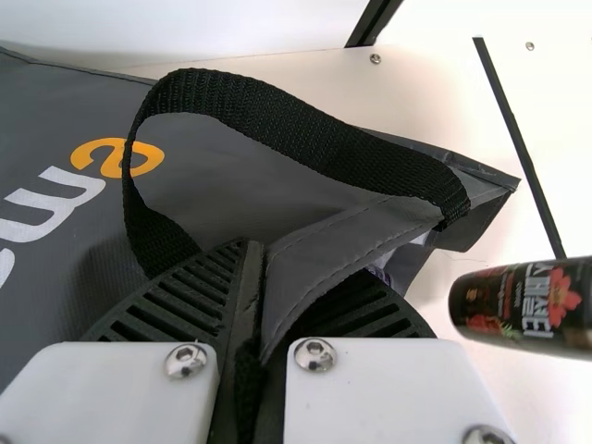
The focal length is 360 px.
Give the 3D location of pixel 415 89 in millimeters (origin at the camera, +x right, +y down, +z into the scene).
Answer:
(148, -156, 443)

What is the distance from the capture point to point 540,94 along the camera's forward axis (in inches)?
19.41

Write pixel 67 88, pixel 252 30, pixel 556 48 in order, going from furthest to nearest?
pixel 556 48 > pixel 252 30 > pixel 67 88

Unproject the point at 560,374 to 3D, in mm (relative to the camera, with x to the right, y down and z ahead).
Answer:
(300, 179, 405)

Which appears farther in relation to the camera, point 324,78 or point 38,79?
point 324,78

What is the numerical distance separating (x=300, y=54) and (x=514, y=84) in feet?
0.99

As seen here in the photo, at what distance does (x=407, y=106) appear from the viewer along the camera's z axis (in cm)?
43.4

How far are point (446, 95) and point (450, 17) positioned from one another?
90mm

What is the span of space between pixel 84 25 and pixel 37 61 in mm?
64

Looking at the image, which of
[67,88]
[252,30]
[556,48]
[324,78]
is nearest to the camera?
[67,88]

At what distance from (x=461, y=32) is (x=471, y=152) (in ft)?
0.53

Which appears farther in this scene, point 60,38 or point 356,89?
point 356,89

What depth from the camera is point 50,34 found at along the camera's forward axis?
30.1 centimetres

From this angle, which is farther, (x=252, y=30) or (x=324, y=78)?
(x=324, y=78)

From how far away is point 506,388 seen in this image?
0.39 meters

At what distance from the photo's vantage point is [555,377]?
40.3 cm

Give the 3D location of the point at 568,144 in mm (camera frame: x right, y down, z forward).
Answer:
(371, -97, 486)

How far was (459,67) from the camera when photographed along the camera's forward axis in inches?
18.39

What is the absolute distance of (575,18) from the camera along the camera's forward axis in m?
0.51

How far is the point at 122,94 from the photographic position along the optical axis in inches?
12.32

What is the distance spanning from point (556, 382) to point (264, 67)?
481mm

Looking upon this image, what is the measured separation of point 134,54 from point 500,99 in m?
0.45

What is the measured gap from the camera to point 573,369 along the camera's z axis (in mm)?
411
